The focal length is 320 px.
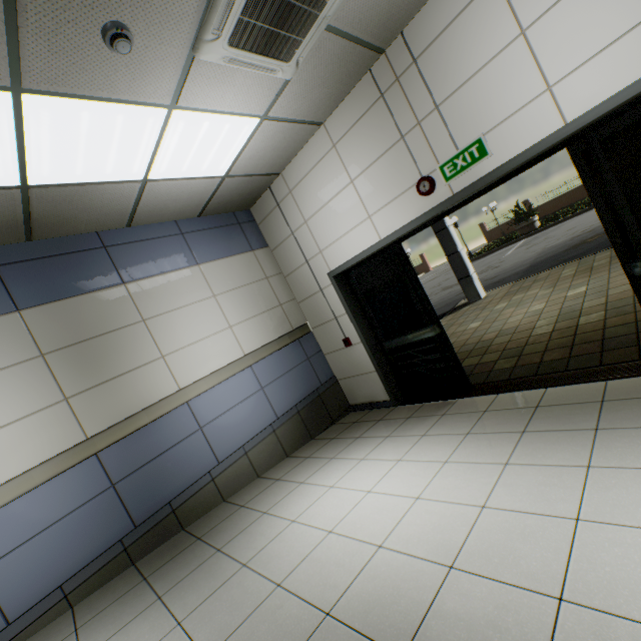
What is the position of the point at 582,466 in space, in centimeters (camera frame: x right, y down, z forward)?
(169, 94, 206)

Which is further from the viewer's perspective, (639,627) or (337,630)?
(337,630)

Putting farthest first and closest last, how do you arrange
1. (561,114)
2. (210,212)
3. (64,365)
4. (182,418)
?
1. (210,212)
2. (182,418)
3. (64,365)
4. (561,114)

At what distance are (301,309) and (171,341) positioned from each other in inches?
86.6

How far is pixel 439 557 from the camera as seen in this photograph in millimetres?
1806

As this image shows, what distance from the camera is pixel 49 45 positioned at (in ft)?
6.02

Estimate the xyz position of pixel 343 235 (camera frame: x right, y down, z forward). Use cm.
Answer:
(31, -117, 445)

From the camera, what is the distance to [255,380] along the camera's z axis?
4.62 m

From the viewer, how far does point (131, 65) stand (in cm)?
217

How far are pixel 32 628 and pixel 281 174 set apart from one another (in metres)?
5.49

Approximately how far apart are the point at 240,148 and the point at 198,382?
2846 mm

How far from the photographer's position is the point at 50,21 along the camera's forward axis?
5.69ft

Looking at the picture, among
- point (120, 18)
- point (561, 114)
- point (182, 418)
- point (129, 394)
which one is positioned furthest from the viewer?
point (182, 418)

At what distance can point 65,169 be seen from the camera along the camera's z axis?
2.74 meters

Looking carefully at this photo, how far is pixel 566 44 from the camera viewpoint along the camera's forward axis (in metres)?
2.48

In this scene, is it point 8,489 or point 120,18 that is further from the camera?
point 8,489

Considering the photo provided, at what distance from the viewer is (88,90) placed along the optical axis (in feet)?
7.18

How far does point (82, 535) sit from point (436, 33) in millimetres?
5756

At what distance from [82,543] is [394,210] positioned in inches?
185

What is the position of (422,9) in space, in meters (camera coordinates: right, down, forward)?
(0.95, -2.89, 2.98)

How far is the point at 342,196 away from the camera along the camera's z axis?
423 centimetres

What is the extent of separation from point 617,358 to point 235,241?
16.5 ft

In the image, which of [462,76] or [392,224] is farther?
[392,224]
